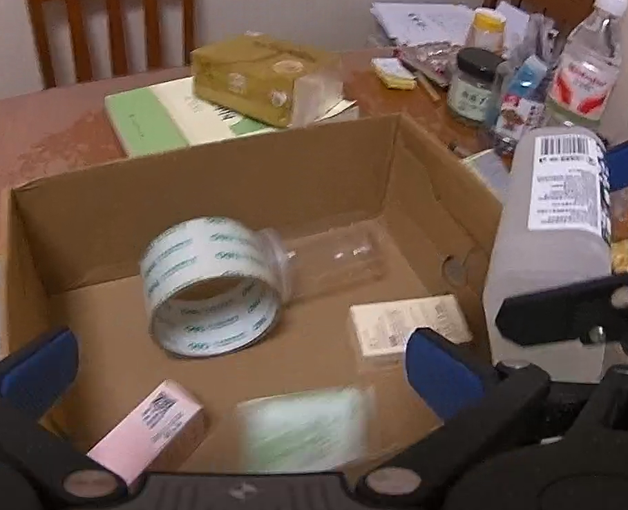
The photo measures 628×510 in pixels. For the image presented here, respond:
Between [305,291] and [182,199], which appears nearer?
[182,199]

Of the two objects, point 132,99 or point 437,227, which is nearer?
point 437,227

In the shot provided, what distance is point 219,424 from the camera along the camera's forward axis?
0.965 ft

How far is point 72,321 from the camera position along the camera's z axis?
0.328 meters

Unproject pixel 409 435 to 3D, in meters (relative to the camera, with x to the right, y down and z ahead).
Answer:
(0.061, 0.112, 0.303)

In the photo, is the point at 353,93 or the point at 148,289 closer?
the point at 148,289

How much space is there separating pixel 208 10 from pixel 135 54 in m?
0.205

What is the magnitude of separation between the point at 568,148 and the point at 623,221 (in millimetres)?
319

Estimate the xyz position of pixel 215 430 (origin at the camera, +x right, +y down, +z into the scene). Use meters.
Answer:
(-0.056, 0.106, 0.291)

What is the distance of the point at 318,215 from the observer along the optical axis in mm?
401

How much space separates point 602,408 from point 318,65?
44.3 cm

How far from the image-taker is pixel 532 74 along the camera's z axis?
47.6 centimetres

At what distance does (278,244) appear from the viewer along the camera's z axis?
336mm

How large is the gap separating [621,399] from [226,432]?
24.7 cm

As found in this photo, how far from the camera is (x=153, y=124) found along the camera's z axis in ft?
1.567

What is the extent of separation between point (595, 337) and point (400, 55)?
0.658 metres

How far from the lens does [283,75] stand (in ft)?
1.470

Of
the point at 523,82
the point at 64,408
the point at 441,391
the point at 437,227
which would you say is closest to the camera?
the point at 441,391

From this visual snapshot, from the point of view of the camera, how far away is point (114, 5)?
37.03 inches

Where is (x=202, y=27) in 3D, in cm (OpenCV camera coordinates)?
(-25.6, -53.9, 111.2)

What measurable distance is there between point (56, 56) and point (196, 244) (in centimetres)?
92.9

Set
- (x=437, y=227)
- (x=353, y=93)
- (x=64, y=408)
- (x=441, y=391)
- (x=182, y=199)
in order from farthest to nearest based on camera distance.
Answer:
1. (x=353, y=93)
2. (x=437, y=227)
3. (x=182, y=199)
4. (x=64, y=408)
5. (x=441, y=391)

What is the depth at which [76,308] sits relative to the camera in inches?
13.18
